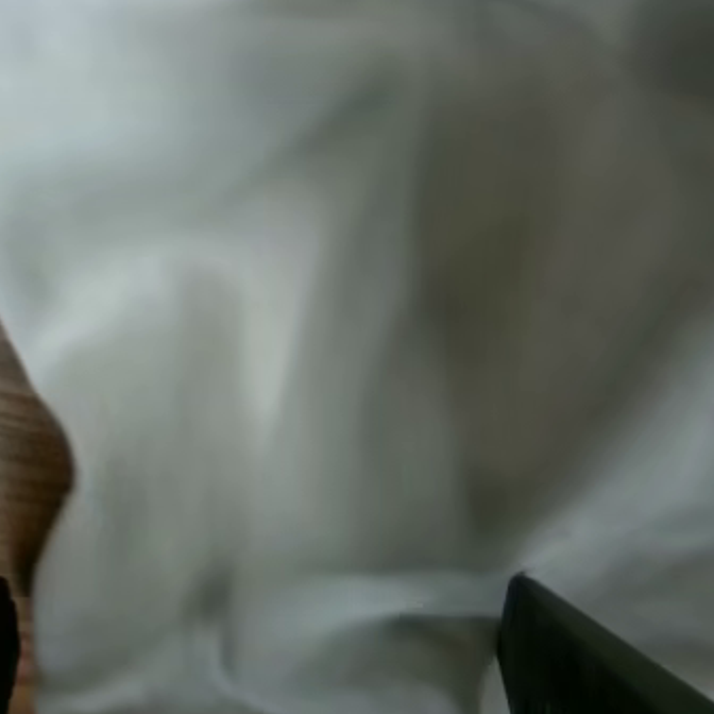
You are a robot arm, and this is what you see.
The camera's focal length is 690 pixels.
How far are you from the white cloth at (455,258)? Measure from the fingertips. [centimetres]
About 5.4 cm

